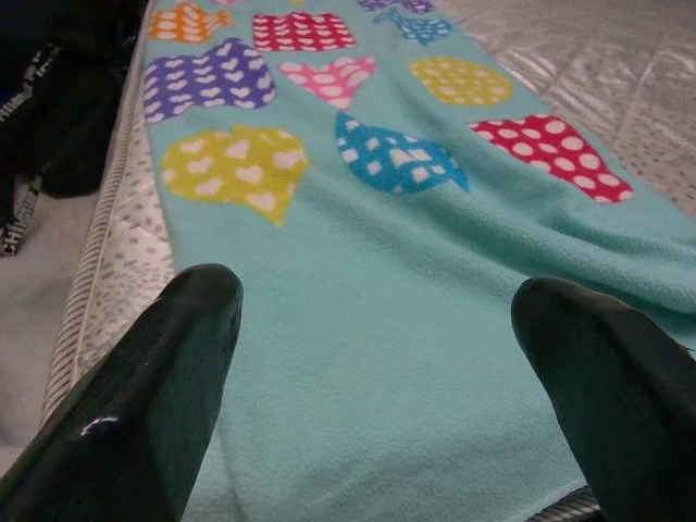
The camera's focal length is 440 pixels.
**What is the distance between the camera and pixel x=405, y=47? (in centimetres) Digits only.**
59.9

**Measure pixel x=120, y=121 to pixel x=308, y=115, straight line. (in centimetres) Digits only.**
17.9

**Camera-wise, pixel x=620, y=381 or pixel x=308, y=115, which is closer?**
pixel x=620, y=381

